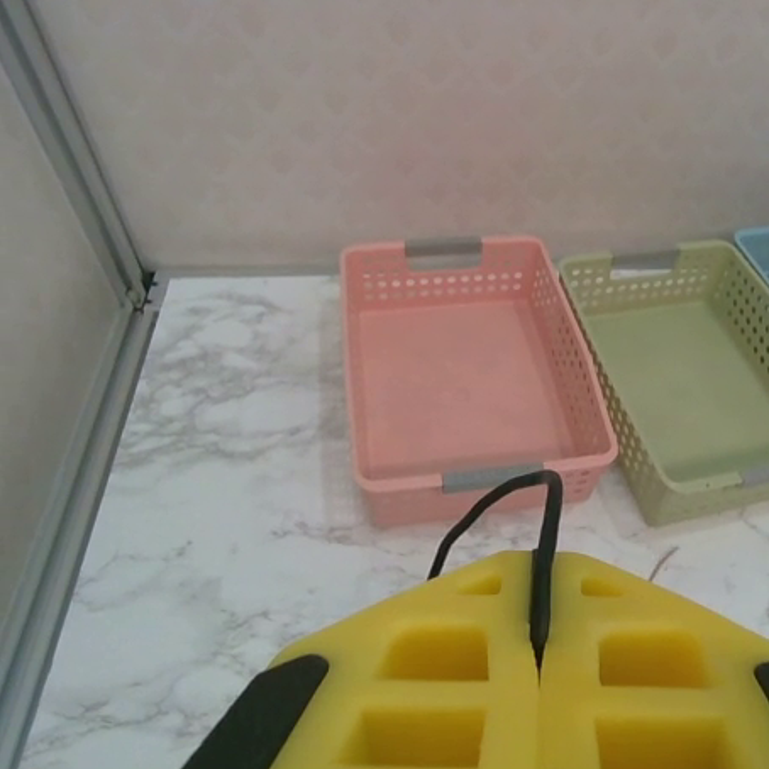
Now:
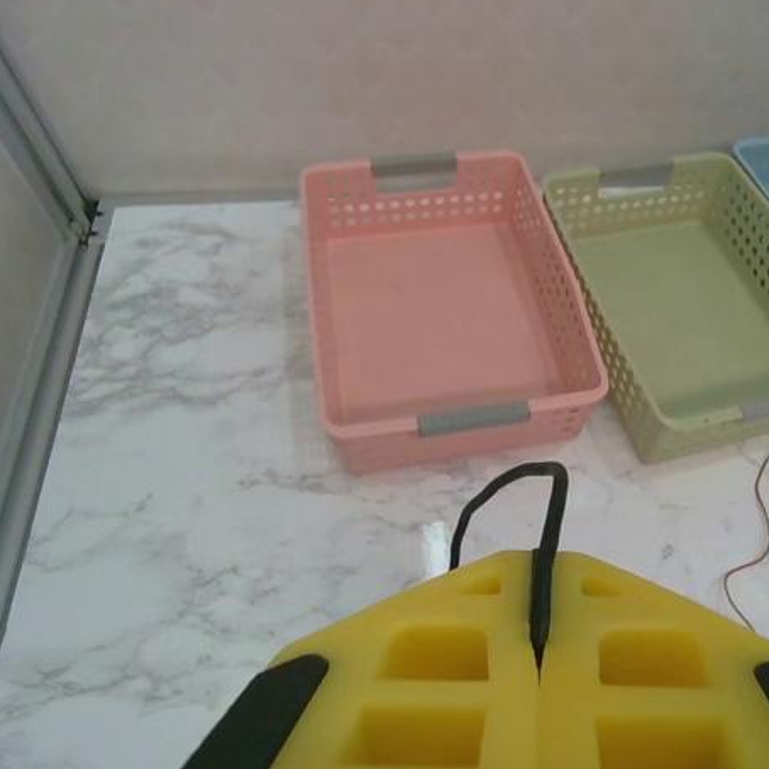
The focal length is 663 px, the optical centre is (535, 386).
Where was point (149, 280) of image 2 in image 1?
[198, 344]
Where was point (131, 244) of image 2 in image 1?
[182, 312]
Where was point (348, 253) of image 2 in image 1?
[379, 324]
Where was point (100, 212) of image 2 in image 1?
[156, 282]
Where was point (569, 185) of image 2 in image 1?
[584, 267]
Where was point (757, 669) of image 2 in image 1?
on the gripper
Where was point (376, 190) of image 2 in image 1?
[408, 268]
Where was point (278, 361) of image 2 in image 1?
[312, 421]
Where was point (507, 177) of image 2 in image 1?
[527, 259]
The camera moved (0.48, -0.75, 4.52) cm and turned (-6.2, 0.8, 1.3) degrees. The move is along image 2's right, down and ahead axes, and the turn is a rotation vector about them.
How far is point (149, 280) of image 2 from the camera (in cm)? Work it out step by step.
Match in image 1: (198, 344)
Lens distortion: small
Without the rotation = (198, 344) rotated by (6.2, -0.8, -1.3) degrees = (180, 279)
Shift in x = 180 - 149 = 31 px
Pixels from centre = 180 - 535 = -355 px
Depth = (focal length * move right - pixels from centre * move ahead) / shift = (663 * 0.48 - (-355) * 4.52) / 31 = (318.24 - (-1604.6)) / 31 = 1922.84 / 31 = 62.0 cm
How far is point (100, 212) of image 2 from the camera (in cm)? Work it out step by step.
Match in image 1: (156, 282)
Lens distortion: small
Without the rotation = (156, 282) rotated by (6.2, -0.8, -1.3) degrees = (132, 215)
Shift in x = 132 - 100 = 32 px
Pixels from centre = 132 - 535 = -403 px
Depth = (focal length * move right - pixels from centre * move ahead) / shift = (663 * 0.48 - (-403) * 4.52) / 32 = (318.24 - (-1821.56)) / 32 = 2139.8 / 32 = 66.9 cm
